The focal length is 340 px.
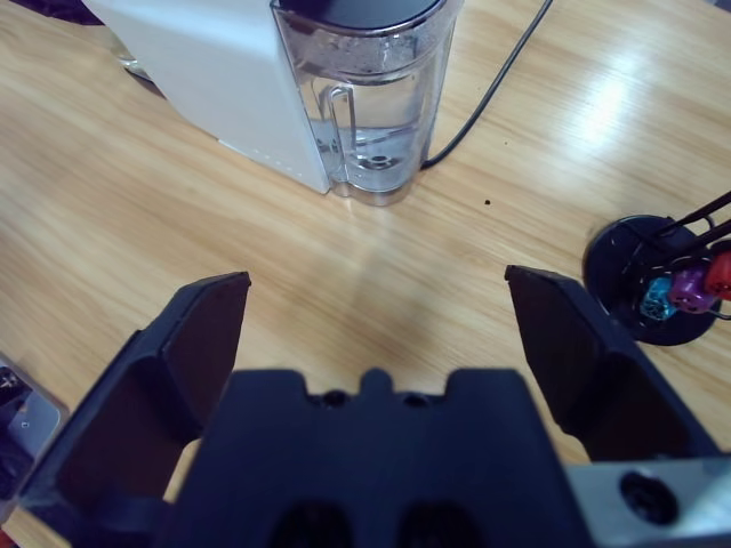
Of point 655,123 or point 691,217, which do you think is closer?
point 691,217

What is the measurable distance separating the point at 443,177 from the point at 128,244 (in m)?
0.295

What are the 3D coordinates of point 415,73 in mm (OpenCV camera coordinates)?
(21, -114, 178)

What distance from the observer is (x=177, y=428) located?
0.269 ft

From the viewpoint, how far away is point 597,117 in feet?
1.051

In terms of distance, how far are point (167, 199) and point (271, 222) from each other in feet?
0.341

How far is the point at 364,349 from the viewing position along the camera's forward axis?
0.278 m

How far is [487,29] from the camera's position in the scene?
1.150 feet

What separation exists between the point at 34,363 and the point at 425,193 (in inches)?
14.69

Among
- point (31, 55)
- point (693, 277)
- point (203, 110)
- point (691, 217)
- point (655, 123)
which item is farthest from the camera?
point (31, 55)

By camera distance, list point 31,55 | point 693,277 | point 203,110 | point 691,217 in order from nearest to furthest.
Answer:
point 693,277, point 691,217, point 203,110, point 31,55

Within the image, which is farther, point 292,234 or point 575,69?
point 575,69

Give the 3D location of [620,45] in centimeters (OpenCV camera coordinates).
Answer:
(25.3, -25.3, 33.9)

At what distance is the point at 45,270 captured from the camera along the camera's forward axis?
0.306m

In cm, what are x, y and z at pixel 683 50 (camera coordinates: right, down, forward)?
(32.1, -25.0, 33.5)

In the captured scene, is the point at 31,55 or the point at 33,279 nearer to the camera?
the point at 33,279

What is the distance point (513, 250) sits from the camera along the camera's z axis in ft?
0.961

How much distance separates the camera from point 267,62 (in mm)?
180

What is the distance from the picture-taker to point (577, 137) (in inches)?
12.44

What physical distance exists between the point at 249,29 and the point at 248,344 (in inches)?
8.43

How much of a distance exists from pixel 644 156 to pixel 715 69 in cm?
14.9

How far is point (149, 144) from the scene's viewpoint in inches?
13.14

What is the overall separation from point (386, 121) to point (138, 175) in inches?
10.35
